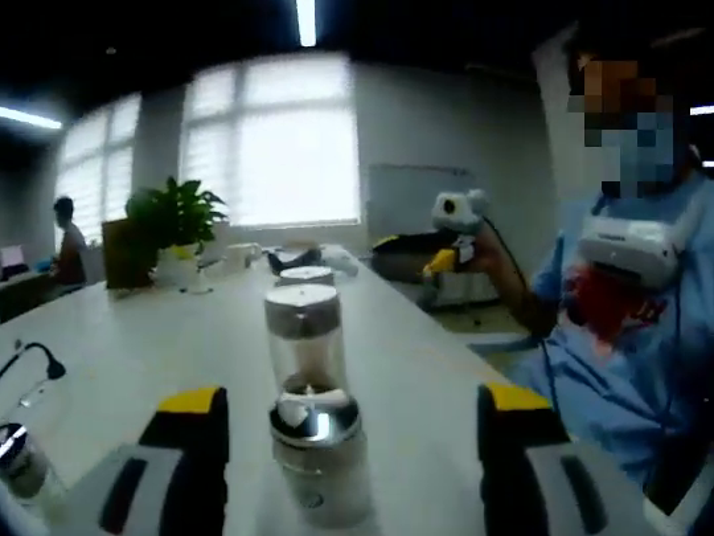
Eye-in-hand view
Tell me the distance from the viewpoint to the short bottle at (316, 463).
0.3 ft

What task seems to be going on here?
A gripper is being lined up to grasp a container on the white table.

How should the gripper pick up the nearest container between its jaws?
Close the jaws gently around its sides and keep it upright while lifting.

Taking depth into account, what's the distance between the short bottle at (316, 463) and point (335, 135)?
8.5 ft

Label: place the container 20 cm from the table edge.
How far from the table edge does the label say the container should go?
The label says it should go 20 cm from the table edge.

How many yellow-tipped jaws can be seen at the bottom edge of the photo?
Two

